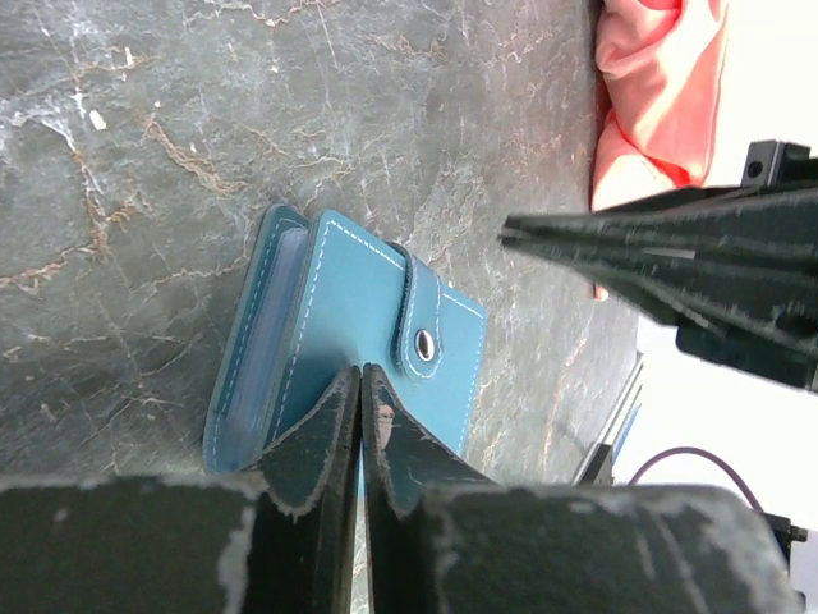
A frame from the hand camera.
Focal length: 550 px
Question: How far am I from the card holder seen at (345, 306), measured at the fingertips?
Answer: 0.8 inches

